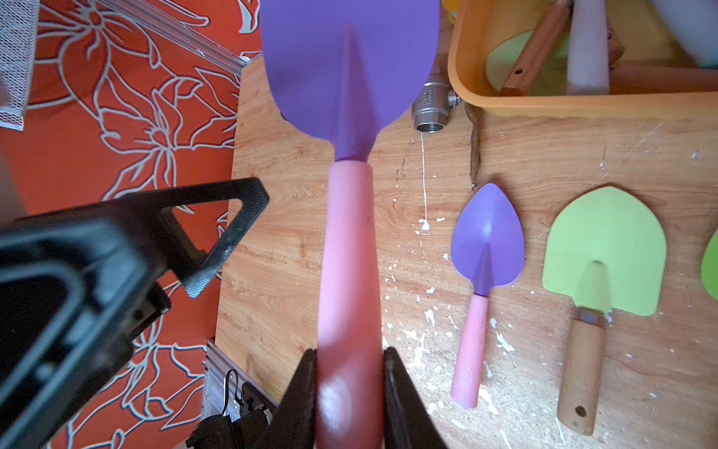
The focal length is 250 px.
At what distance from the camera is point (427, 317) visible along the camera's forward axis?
315mm

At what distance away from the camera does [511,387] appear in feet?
0.84

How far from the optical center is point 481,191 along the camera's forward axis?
27.2 centimetres

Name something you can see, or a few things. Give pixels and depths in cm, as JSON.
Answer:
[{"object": "pale green spade", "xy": [606, 249], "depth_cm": 21.7}]

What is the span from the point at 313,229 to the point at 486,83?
0.33m

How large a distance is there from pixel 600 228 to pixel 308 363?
0.905 feet

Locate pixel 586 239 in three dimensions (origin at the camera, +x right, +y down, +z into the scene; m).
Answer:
(0.211, 0.017, 0.225)

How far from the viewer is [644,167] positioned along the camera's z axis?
20.9 cm

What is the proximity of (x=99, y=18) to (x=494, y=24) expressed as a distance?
29.00 inches

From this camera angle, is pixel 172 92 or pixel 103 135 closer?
pixel 103 135

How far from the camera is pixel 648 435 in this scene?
0.20 meters

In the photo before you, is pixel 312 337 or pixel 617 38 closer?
pixel 617 38

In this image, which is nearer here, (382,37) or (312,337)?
(382,37)

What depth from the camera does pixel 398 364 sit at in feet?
0.24

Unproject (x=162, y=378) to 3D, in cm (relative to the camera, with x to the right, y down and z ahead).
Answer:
(-47.3, 37.2, 63.0)

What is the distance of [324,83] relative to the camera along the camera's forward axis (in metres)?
0.10

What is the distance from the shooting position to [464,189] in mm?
299

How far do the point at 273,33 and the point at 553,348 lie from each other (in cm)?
32.0
